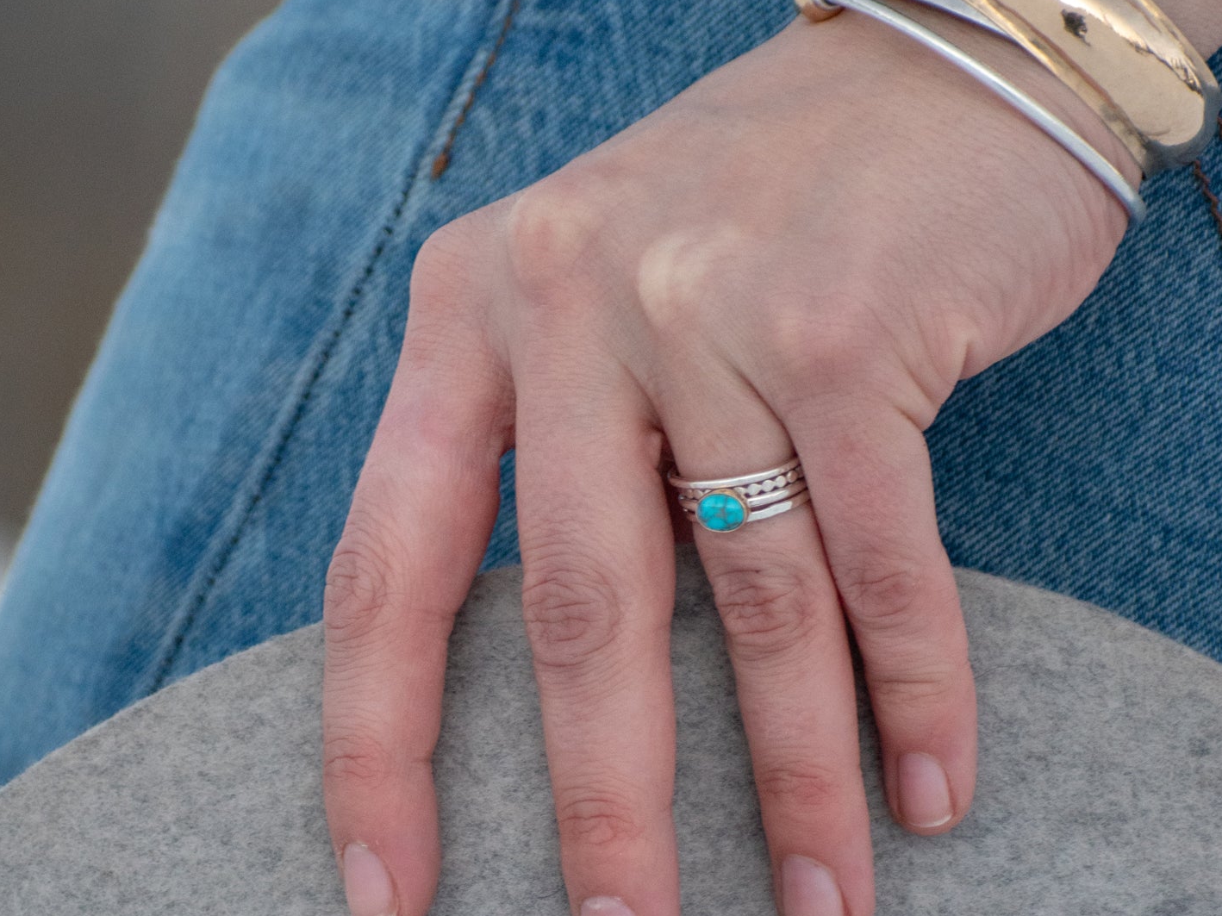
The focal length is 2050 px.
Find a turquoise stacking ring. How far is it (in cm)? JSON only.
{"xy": [741, 496], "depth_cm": 30.2}
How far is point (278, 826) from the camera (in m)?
0.305
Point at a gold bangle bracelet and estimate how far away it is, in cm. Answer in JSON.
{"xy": [1050, 2], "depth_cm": 30.8}
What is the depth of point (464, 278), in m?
0.323
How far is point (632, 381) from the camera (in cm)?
30.6
